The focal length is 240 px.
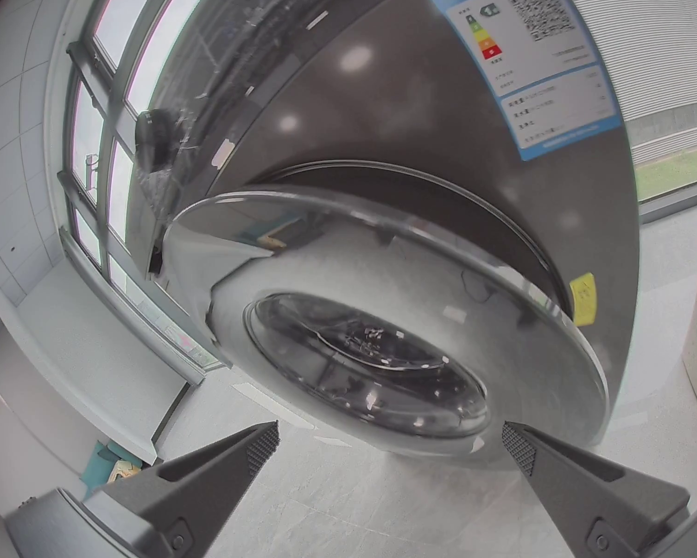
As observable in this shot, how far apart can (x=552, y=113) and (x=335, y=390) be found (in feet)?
1.448

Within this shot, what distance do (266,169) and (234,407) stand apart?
6.415 ft

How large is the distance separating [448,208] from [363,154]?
0.064 m

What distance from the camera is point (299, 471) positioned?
759mm

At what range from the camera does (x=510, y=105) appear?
0.304 feet

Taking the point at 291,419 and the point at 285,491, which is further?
the point at 291,419

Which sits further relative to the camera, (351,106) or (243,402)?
(243,402)

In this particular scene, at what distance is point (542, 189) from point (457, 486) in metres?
0.643

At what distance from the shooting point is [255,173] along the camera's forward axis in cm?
17.7

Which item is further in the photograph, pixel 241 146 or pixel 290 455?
pixel 290 455

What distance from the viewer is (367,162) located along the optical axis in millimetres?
145

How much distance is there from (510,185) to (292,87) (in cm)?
14.4

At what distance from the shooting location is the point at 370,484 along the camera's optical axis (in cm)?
55.4

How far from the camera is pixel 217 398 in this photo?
79.08 inches

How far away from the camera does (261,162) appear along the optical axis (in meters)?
0.169

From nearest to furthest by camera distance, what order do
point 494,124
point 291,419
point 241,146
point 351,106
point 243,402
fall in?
point 494,124, point 351,106, point 241,146, point 291,419, point 243,402

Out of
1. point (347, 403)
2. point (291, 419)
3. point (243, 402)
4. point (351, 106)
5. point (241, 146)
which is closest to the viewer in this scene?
point (351, 106)

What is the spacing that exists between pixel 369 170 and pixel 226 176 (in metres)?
0.122

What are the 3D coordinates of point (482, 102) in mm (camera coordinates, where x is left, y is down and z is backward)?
(-66, -95, -98)

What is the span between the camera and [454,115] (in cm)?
10.8

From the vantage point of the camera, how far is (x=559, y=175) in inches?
3.94

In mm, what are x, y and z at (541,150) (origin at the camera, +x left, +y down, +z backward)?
(-103, -75, -98)

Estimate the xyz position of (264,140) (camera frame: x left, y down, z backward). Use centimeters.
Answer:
(6.1, -9.7, -15.6)
